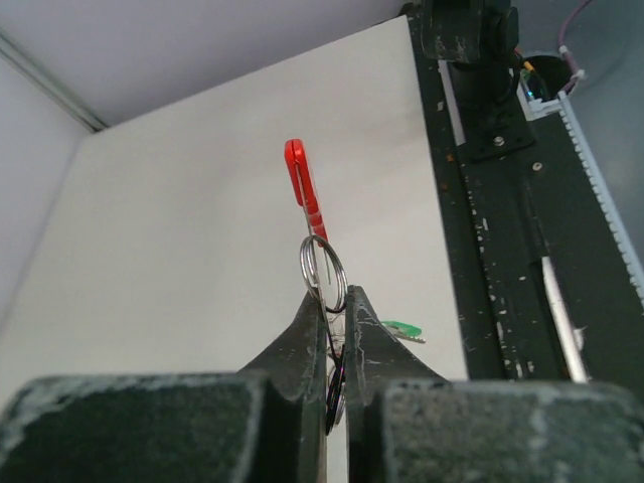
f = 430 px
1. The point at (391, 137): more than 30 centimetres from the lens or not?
yes
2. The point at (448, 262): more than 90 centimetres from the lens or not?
no
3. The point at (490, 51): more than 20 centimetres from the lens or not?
yes
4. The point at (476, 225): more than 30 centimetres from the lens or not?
yes
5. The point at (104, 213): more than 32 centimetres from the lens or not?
yes
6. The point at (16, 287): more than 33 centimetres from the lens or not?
yes
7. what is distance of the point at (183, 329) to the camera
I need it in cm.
54.9 centimetres, roughly.
